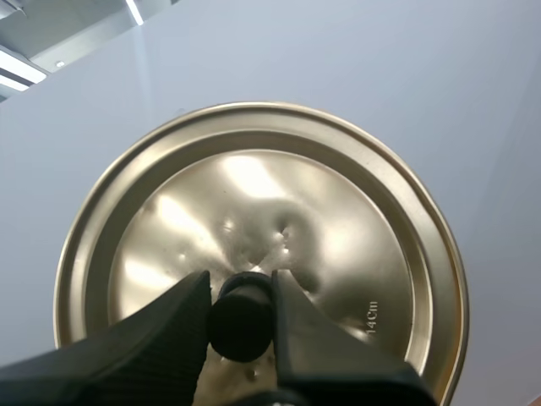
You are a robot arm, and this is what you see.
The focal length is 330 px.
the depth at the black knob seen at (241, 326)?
4.3 in.
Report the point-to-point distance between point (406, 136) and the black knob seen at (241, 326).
15.9 in.
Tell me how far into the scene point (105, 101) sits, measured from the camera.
18.0 in.
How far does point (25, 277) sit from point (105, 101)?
10.7 in.
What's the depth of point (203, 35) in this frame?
17.6 in.
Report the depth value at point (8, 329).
18.5 in.
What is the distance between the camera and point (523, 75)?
18.3 in.
